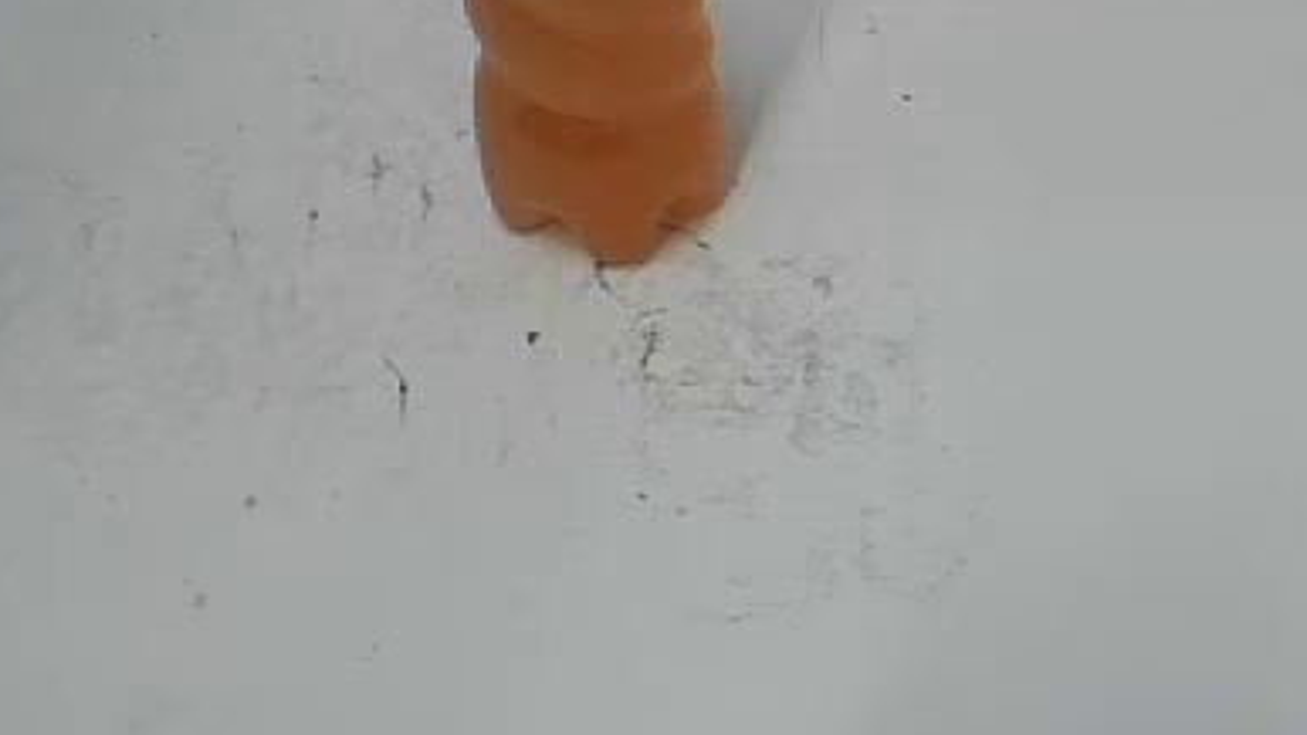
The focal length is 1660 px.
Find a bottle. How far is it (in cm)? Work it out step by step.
Location: (597, 96)
Endpoints: (482, 43), (709, 29)
Size in the image = √((709 − 482)² + (43 − 29)²) = 227 px
Real size ≈ 4.9 cm
Distance from the camera = focal length × real size / size in the image = 1660 × 4.9 / 227 = 35.8 cm
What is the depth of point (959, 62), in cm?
47.5
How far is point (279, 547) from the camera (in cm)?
37.4
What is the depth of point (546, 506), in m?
0.385
